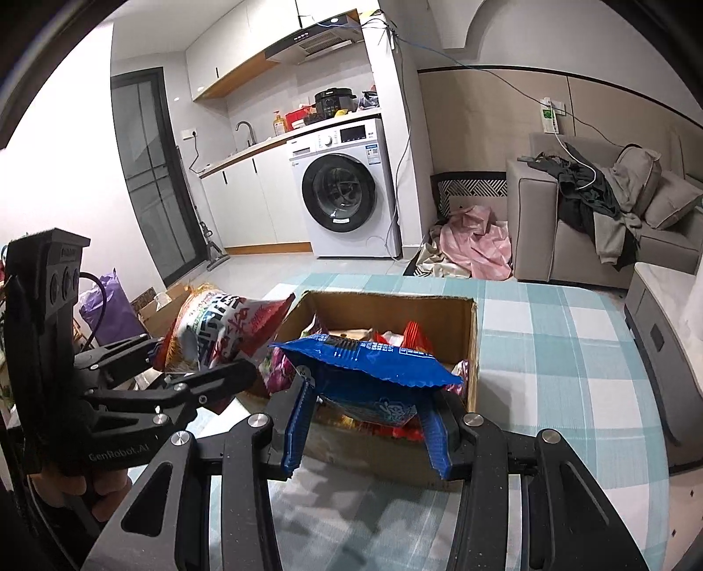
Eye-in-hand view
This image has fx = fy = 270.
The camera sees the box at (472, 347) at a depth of 233mm.
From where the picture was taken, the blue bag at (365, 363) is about 92mm away.
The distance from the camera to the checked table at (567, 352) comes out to 333mm.
